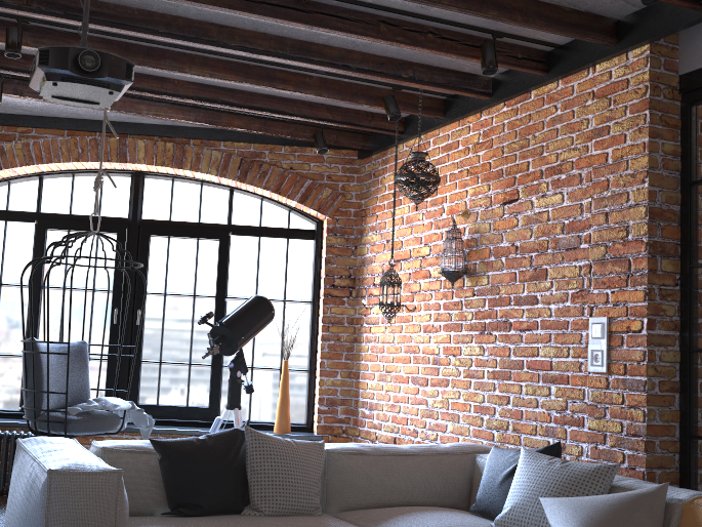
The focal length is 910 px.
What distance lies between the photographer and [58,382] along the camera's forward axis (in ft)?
16.7

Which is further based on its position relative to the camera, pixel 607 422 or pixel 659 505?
pixel 607 422

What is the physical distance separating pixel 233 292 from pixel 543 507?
1620 inches

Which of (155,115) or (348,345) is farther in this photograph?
(348,345)

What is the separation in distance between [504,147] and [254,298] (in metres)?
1.91

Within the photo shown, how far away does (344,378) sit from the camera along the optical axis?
669 centimetres

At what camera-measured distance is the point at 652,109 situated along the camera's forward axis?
4198mm

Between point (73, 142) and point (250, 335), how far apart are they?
2.07 meters

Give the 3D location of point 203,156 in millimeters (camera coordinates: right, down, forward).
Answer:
(-1093, -794, 6677)

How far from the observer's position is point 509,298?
5017 mm

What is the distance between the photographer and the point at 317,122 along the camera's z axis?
5.95m

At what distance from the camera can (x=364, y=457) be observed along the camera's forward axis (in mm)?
4371

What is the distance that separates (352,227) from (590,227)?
2.60m

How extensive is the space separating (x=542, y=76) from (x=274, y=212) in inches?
1588

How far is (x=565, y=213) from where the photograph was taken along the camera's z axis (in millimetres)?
4651

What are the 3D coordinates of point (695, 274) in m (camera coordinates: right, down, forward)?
(1.52, 0.05, 4.13)

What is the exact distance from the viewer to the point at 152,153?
6.62 m

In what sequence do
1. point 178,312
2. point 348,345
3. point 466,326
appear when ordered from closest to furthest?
point 466,326 < point 348,345 < point 178,312

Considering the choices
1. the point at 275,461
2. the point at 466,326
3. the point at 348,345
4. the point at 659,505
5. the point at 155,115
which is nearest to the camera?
the point at 659,505

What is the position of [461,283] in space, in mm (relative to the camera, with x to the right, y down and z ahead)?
(657, 119, 5459)

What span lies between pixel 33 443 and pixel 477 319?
2.59 m

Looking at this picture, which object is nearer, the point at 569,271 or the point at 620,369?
the point at 620,369

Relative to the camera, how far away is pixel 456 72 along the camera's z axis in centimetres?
517
